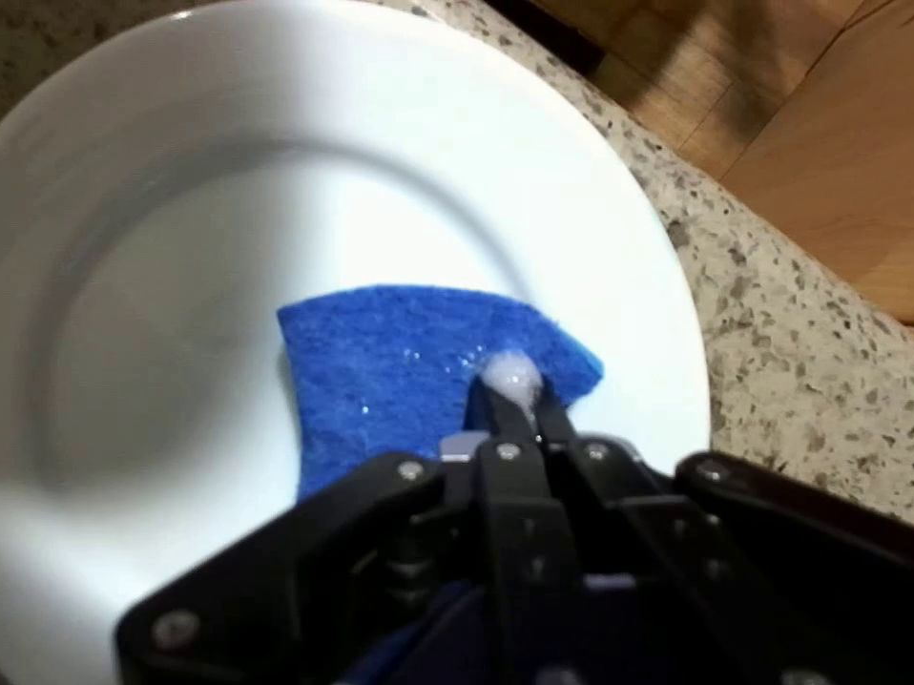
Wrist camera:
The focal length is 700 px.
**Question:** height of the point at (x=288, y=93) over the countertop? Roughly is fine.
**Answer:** about 18 mm

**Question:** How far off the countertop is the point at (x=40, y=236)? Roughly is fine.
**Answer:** about 18 mm

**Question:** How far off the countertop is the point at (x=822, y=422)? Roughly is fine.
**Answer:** about 0 mm

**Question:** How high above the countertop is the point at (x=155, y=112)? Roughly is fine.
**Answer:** about 19 mm

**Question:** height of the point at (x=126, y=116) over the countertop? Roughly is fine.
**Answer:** about 20 mm

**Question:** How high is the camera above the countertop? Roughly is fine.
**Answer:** about 204 mm

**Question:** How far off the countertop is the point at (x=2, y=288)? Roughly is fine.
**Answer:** about 18 mm

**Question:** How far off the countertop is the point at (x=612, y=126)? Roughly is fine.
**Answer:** about 0 mm

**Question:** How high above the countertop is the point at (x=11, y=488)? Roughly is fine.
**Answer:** about 15 mm

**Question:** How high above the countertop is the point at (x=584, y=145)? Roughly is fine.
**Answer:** about 20 mm

